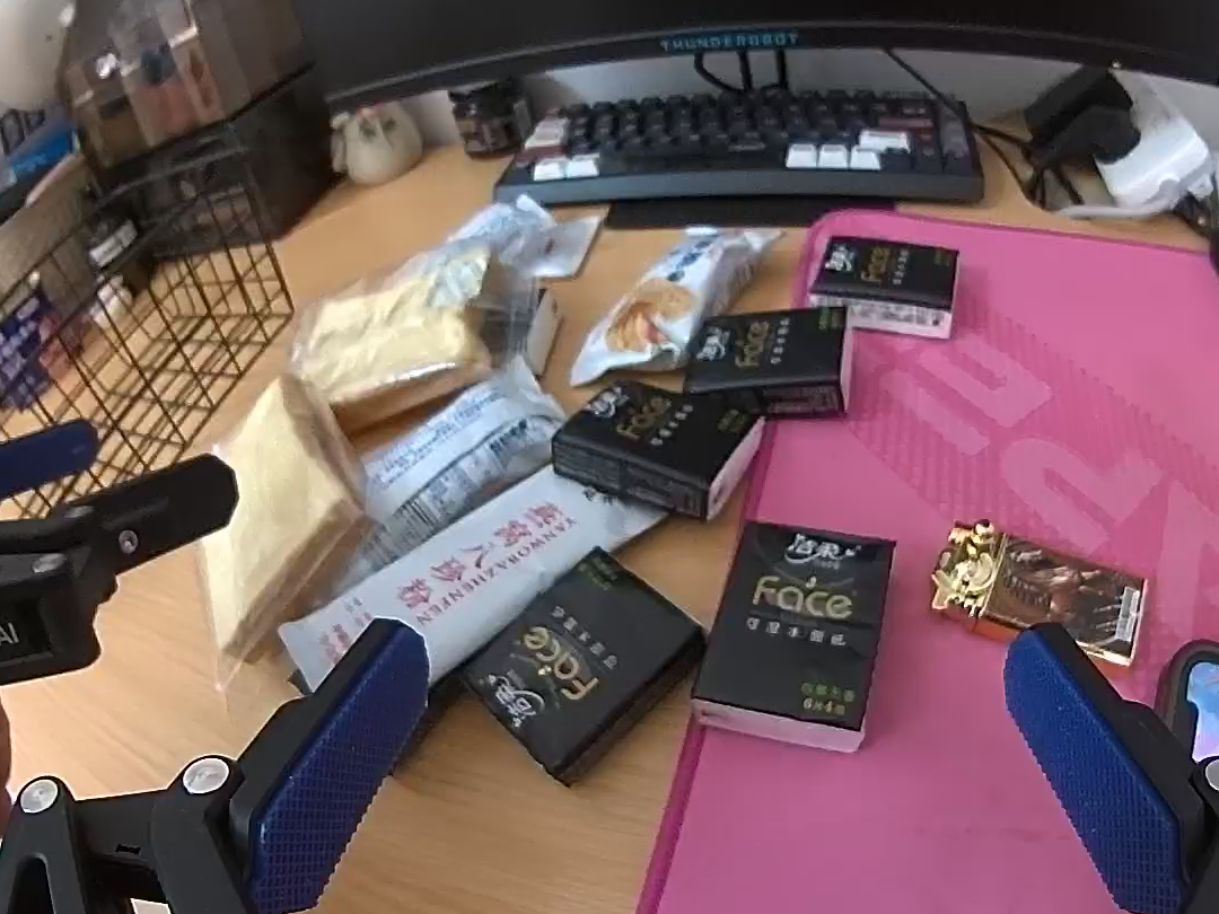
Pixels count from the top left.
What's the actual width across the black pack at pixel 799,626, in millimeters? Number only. 47
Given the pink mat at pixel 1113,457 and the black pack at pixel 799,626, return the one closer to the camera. black pack
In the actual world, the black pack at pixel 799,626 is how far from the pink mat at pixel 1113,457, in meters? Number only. 0.146
